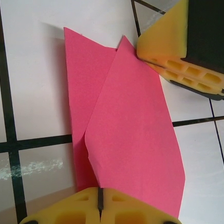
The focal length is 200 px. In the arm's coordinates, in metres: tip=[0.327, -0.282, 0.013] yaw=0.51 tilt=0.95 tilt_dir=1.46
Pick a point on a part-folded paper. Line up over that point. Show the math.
Part-folded paper: pixel (132, 138)
Spot straight below the gripper: (91, 197)
Gap right in the picture ≈ 0.029 m
Gap up in the picture ≈ 0.032 m
Picture right, in the arm's axes = (cos(yaw), sin(yaw)) = (cos(0.51), sin(0.51)) = (0.873, 0.488)
Picture up, in the arm's axes = (-sin(yaw), cos(yaw)) = (-0.488, 0.873)
Move = gap right * picture right + gap up * picture up = 0.029 * (0.873, 0.488) + 0.032 * (-0.488, 0.873) = (0.010, 0.042) m
New position = tip + move = (0.327, -0.282) + (0.010, 0.042) = (0.337, -0.240) m
Distance to move = sqrt(0.010^2 + 0.042^2) = 0.043 m
Lined up to begin with (within 0.02 m)? 0.043 >= 0.02, so no
